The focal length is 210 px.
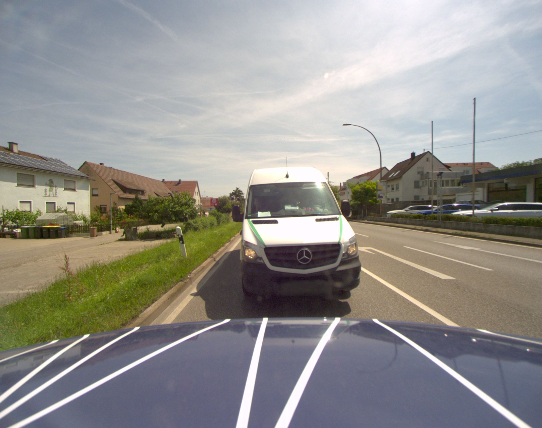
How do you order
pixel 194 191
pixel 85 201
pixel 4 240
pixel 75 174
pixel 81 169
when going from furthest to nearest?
pixel 194 191 → pixel 81 169 → pixel 85 201 → pixel 75 174 → pixel 4 240

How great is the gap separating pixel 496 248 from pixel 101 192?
45.1m

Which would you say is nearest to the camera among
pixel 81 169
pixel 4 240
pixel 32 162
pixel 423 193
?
pixel 4 240

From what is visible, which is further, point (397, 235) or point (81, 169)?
point (81, 169)

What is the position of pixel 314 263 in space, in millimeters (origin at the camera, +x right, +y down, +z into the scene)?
(599, 683, 2976)

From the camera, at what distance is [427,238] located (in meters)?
11.0

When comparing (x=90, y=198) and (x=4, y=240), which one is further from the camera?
(x=90, y=198)

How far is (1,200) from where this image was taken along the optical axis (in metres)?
19.1

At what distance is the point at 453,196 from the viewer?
30192 mm

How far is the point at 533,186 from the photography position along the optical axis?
18.6 m

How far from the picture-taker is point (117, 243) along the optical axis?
1542 cm

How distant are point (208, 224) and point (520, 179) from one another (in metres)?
27.0

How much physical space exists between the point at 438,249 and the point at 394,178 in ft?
132

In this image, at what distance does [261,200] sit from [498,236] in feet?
39.6

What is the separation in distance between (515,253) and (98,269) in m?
13.5

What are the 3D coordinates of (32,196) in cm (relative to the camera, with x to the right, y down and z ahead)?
(-2494, -182, 2172)

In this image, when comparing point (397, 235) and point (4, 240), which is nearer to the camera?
point (397, 235)

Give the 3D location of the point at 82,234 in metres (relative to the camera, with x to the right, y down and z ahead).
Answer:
(-17.22, 1.90, 19.10)

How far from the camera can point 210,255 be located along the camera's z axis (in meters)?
7.12

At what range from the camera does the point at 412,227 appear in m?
15.3

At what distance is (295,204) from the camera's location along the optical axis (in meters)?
5.33

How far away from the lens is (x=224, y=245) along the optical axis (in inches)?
350

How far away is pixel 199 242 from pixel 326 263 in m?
7.86
